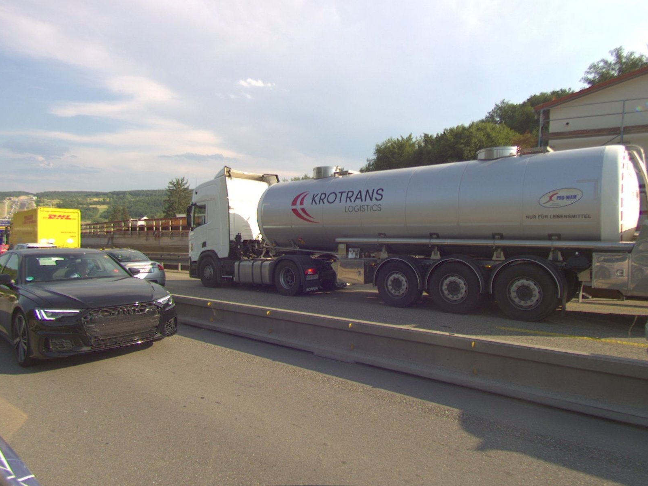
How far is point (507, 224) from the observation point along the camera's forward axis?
25.9 feet

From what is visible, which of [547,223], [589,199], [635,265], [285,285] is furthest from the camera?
[285,285]

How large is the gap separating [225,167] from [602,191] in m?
10.2

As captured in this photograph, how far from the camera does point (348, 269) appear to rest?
9.92 metres

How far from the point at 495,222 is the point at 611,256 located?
194cm

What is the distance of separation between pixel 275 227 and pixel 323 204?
1.91 metres

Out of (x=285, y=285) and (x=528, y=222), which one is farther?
(x=285, y=285)

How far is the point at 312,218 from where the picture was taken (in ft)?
35.6

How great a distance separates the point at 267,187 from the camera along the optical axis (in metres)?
12.5

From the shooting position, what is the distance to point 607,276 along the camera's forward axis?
25.7ft

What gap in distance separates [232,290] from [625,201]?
10131 millimetres

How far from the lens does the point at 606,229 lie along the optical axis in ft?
22.6

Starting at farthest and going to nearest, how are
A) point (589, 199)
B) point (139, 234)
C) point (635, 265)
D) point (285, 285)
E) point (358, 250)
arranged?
point (139, 234) > point (285, 285) > point (358, 250) > point (589, 199) > point (635, 265)

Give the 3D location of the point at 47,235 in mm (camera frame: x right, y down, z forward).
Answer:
(-18736, -454, 26824)

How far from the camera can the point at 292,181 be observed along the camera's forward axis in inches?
476

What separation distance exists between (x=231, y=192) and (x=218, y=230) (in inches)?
52.7

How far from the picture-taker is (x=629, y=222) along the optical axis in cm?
660

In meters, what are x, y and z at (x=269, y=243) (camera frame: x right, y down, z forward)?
(-1.99, 0.01, 14.75)

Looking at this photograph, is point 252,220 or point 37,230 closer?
point 252,220

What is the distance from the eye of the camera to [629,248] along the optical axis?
662 cm

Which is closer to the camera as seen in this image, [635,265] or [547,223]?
[635,265]

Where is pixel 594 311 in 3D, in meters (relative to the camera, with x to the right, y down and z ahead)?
(5.15, 1.27, 7.85)

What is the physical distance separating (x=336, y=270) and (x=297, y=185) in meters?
2.78
